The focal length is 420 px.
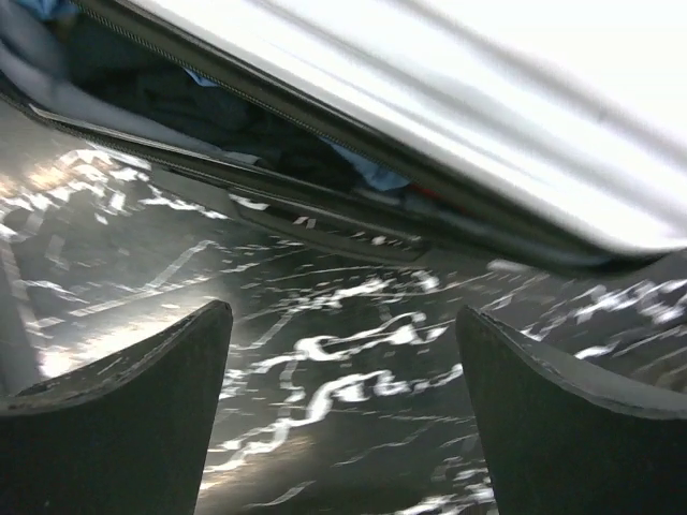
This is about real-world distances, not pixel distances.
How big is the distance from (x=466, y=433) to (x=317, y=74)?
0.311 meters

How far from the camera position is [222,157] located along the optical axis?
215mm

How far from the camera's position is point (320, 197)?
0.216 meters

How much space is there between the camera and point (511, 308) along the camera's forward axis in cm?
36.6

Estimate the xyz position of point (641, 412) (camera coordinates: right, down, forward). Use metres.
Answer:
(0.040, 0.021, 0.057)

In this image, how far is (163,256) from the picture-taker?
30.6 centimetres

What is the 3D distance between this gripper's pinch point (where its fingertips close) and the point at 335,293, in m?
0.184

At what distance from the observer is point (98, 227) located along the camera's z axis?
0.974 feet

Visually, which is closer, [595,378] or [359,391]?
[595,378]

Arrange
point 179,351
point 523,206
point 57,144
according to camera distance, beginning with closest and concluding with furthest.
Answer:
point 179,351 → point 523,206 → point 57,144

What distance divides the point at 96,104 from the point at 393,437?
1.011ft

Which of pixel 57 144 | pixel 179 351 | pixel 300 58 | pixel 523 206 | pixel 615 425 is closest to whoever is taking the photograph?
pixel 615 425

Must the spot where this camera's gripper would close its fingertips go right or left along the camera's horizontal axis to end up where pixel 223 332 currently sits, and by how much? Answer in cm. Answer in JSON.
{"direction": "left", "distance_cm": 4.0}

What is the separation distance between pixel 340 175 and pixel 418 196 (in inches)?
1.95

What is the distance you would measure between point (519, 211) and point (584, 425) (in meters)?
0.161

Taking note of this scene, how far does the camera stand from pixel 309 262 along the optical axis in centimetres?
32.9

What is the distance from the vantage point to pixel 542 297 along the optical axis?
373mm

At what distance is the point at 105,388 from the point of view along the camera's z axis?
0.077 meters

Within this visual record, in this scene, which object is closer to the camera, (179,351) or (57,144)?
(179,351)

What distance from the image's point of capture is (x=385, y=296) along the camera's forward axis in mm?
342

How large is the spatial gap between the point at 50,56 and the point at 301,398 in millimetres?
267

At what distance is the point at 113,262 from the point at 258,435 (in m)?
0.167

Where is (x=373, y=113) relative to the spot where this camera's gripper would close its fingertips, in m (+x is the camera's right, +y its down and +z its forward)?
(0.013, -0.084, 0.033)

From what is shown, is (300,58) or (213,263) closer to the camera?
(300,58)

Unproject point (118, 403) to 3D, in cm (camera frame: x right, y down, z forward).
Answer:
(-4.2, 2.6, 7.7)

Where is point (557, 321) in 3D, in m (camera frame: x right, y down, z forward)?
(0.189, 0.053, 0.376)

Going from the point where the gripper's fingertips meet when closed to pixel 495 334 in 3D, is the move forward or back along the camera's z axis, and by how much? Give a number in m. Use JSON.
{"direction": "back", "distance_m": 0.036}
